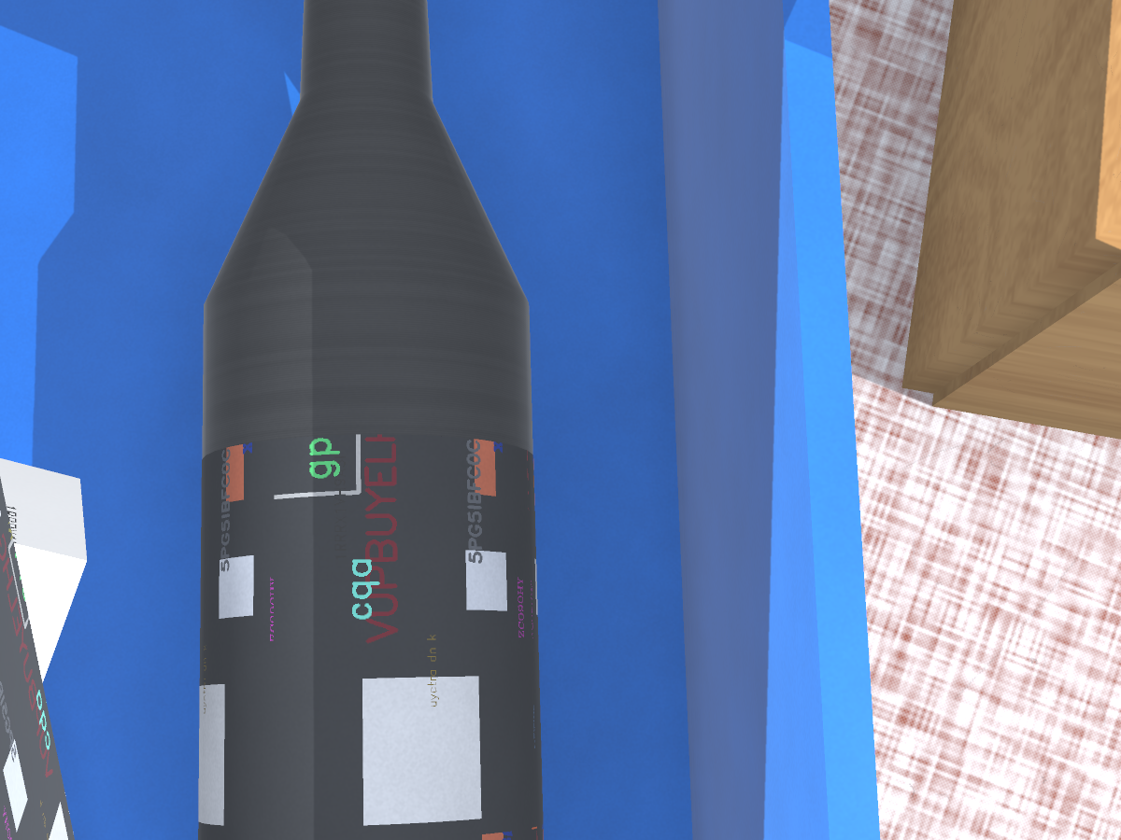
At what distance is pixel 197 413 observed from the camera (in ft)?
1.366

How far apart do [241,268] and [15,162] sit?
0.342 ft

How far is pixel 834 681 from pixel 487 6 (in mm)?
253

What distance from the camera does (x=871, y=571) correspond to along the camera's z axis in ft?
1.378

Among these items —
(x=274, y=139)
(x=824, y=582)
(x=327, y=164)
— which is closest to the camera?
(x=824, y=582)

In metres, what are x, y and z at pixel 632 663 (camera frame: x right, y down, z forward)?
(0.018, 0.061, 0.410)

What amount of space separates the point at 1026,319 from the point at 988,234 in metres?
0.027

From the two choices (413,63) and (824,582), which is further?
(413,63)

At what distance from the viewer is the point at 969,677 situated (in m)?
0.417

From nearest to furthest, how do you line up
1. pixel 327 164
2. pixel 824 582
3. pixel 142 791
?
pixel 824 582 → pixel 327 164 → pixel 142 791

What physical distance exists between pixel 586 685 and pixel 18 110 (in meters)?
0.211

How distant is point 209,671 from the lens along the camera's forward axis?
0.350 metres

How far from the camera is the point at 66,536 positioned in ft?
0.949

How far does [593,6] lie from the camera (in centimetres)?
44.1

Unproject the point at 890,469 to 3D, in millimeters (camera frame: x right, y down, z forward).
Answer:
(86, 13, 425)

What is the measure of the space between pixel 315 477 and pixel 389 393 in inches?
0.92

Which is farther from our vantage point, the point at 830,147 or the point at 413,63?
the point at 413,63

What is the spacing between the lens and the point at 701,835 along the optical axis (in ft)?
1.271

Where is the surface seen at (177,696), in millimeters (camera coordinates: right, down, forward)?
(-95, 69, 404)

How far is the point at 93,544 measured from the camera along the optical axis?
0.409 meters

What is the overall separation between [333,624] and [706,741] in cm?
9.5

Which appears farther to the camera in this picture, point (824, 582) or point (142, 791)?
point (142, 791)

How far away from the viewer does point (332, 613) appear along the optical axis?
0.334 metres
